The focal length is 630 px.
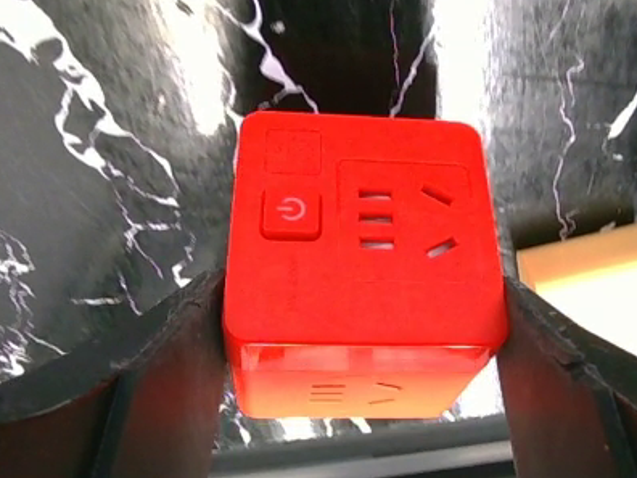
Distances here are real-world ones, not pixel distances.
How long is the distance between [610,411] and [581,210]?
0.440 ft

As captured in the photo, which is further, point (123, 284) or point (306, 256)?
point (123, 284)

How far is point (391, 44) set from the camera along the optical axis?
17.1 cm

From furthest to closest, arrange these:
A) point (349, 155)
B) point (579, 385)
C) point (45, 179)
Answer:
point (45, 179) → point (349, 155) → point (579, 385)

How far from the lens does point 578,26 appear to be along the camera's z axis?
6.57 inches

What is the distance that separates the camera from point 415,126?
14.5 centimetres

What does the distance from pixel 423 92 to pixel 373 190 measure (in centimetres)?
5.5

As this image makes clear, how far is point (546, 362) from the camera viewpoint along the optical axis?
0.346ft

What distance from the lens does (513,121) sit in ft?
0.599

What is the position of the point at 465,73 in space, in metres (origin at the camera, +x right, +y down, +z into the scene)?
(0.042, -0.047, 0.175)

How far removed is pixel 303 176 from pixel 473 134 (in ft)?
0.140

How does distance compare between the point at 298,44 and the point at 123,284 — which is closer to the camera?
the point at 298,44

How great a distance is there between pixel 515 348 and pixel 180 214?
4.55 inches

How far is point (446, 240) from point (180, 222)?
9.9cm

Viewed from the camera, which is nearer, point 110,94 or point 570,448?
point 570,448

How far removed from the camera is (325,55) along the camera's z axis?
0.567ft

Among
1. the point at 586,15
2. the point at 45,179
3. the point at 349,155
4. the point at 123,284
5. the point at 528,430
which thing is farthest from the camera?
the point at 123,284

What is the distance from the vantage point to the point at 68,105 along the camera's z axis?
7.16 inches

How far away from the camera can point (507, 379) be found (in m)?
0.134

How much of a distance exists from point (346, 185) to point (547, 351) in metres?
0.056

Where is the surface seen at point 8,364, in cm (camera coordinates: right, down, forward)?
(-11.0, 4.5, 23.6)

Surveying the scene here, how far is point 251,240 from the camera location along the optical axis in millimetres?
132

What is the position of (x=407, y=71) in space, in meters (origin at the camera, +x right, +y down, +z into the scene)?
(0.025, -0.048, 0.175)
